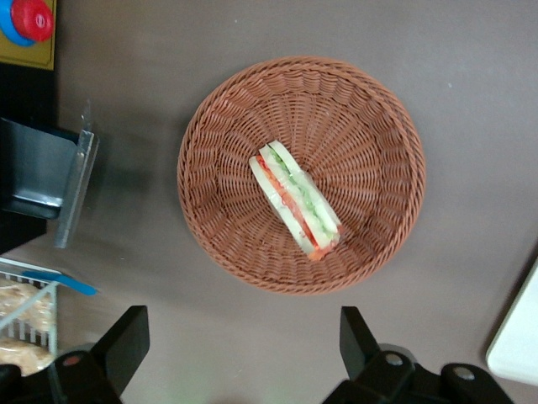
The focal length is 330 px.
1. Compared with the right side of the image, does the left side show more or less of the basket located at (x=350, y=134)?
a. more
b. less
b. less
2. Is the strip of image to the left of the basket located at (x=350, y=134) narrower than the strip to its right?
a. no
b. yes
a. no
